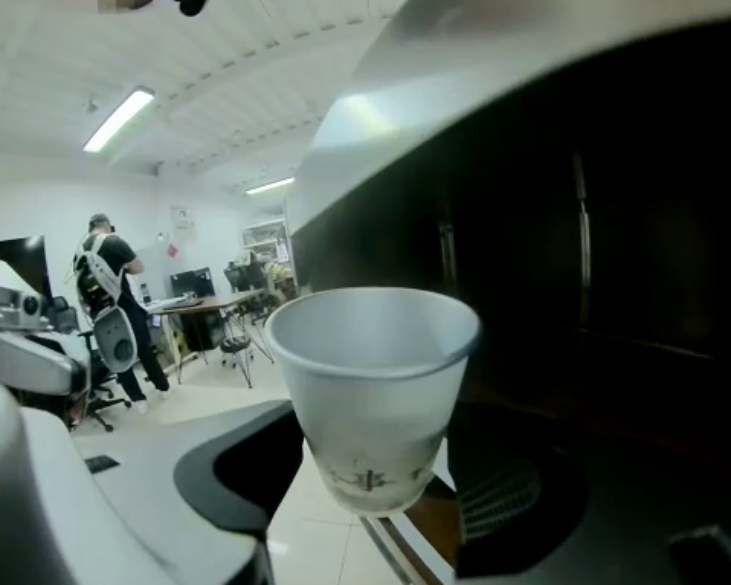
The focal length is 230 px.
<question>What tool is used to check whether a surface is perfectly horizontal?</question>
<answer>A spirit level</answer>
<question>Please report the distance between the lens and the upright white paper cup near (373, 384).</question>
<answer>Around 0.05 m.</answer>
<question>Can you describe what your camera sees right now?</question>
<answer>A pale paper cup with a dark printed design near its base is right in front of me, between my gripper's jaws. Behind it on the left is a bright room with desks, monitors, chairs and someone standing with a large pack on their back. The right side is mostly filled by a dark interior beneath a curved, shiny surface.</answer>
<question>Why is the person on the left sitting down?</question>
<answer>The person on the left is actually standing, not sitting.</answer>
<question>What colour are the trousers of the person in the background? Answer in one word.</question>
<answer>Black</answer>
